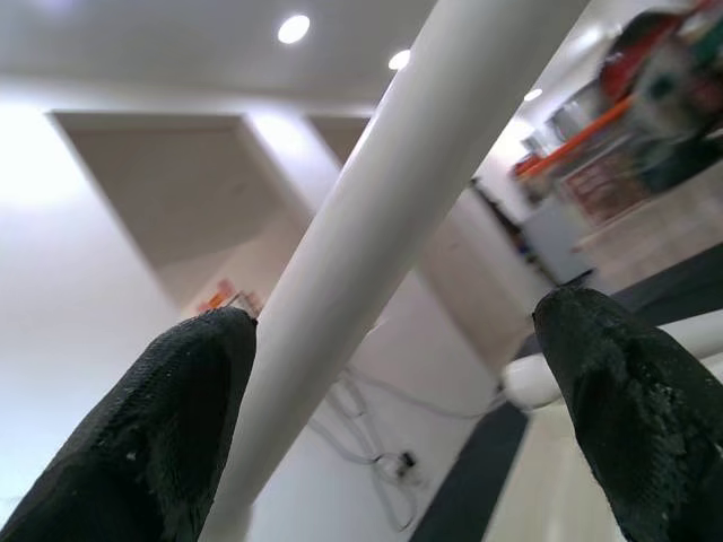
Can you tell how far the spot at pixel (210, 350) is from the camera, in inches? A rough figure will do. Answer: The distance between the lens and the spot at pixel (210, 350) is 3 inches.
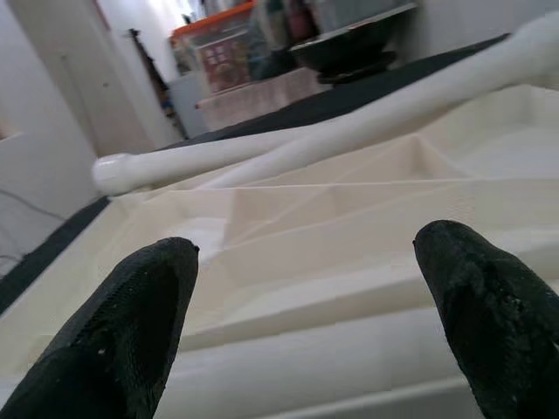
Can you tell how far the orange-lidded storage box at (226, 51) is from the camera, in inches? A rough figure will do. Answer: The distance between the lens and the orange-lidded storage box at (226, 51) is 45 inches.
